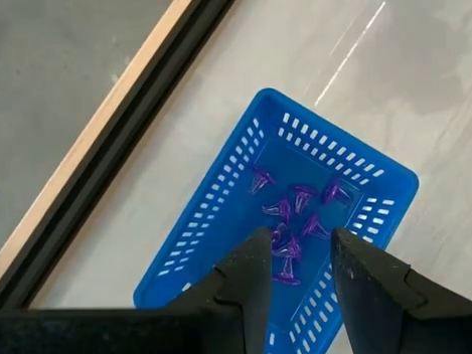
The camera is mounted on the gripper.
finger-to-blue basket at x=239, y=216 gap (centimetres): 14.0
